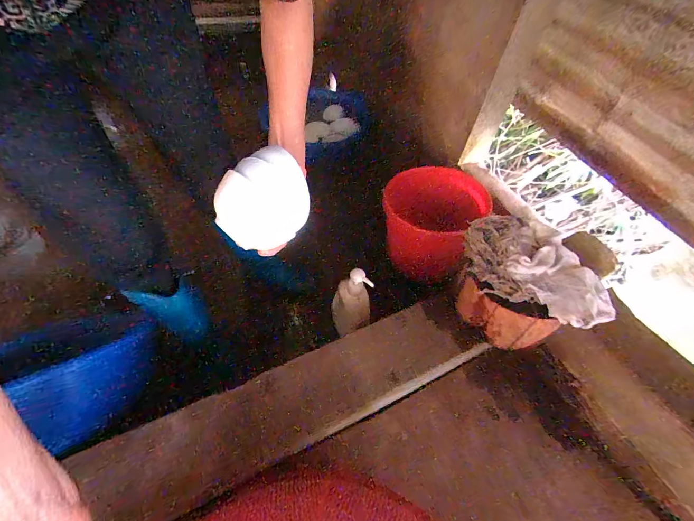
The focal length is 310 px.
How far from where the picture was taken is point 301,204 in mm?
382

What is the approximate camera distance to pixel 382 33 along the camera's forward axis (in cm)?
60.7

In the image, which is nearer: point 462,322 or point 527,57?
point 462,322

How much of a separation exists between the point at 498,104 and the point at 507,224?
1.510 ft

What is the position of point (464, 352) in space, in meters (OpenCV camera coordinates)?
(0.209, 0.164, 0.557)

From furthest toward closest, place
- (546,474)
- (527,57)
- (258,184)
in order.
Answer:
(527,57) > (546,474) > (258,184)

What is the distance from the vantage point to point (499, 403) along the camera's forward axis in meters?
0.538

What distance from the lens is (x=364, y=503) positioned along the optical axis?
1.877 ft

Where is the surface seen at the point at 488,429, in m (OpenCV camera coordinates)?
(0.250, 0.299, 0.552)

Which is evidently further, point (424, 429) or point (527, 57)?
point (527, 57)

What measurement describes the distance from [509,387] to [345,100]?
64.6 cm

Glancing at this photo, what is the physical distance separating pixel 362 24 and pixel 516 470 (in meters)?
0.853

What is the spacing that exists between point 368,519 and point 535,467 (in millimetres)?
299

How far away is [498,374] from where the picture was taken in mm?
529

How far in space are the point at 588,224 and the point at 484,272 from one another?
7.726 ft

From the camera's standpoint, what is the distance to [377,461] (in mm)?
601

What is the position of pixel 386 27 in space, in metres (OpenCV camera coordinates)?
(0.076, -0.448, 0.601)

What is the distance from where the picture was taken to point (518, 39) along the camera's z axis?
2.263ft

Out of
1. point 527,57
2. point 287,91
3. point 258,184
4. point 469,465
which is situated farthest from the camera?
point 527,57

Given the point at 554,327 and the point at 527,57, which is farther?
the point at 527,57

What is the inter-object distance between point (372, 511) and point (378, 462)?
0.250 feet

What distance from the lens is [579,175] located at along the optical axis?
1.609 meters

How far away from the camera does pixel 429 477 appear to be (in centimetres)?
58.2
